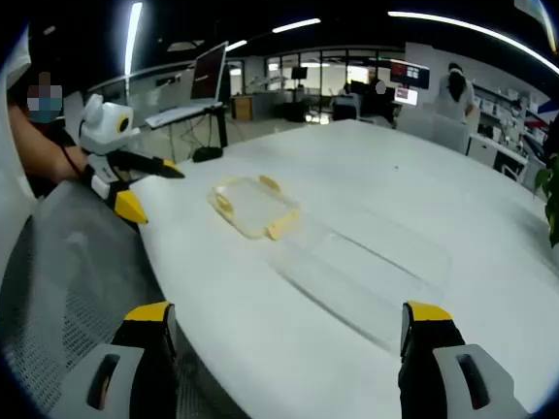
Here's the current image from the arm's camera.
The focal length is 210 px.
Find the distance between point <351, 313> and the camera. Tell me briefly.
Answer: Relative to the camera, point <351, 313> sits at a depth of 18.9cm.
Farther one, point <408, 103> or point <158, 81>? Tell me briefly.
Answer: Between point <408, 103> and point <158, 81>, the more distant from the lens is point <158, 81>.
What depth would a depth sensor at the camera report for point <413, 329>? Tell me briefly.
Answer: The camera is separated from point <413, 329> by 6.3cm.
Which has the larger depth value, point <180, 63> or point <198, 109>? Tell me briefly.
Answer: Of point <180, 63> and point <198, 109>, the one farther from the camera is point <180, 63>.
